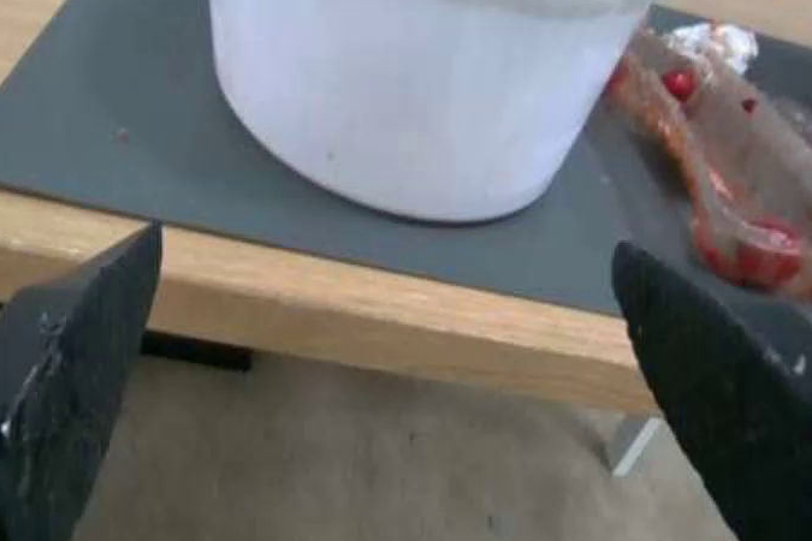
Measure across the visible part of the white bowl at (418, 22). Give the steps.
Real span ≈ 18.1 cm
Endpoints: (212, 22), (639, 22)
Span in the image = 639 − 212 = 427 px
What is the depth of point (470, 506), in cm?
106.6
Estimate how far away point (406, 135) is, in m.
0.235
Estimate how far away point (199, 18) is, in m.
0.343
